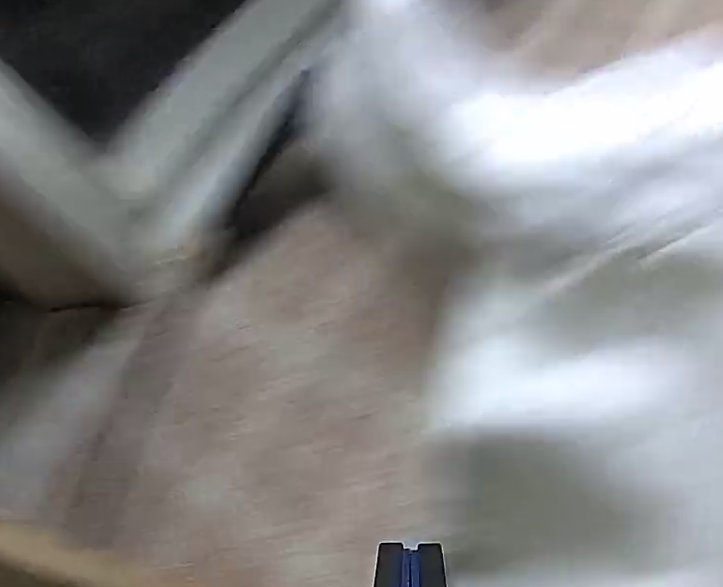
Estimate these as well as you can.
What is the depth value of point <209, 574>?
a. 9.4 inches
b. 6.5 inches
c. 13.6 inches
b. 6.5 inches
Determine the distance from point <655, 499> to point <508, 439>.
a. 3.5 inches
b. 1.7 inches
b. 1.7 inches
How much deeper does point <208, 340> sit in the image than point <508, 439>?
a. 4.0 inches
b. 6.0 inches
c. 1.8 inches
d. 2.7 inches
d. 2.7 inches
Depth to point <280, 421>, please.
a. 7.6 inches
b. 3.8 inches
a. 7.6 inches
Roughly how much farther back than point <717, 522> is point <225, 269>?
a. 7.4 inches
b. 12.0 inches
c. 4.6 inches
c. 4.6 inches
Please estimate how far point <717, 522> lies from point <280, 421>.
a. 9.5 inches
b. 3.0 inches
c. 16.8 inches
d. 5.4 inches
d. 5.4 inches
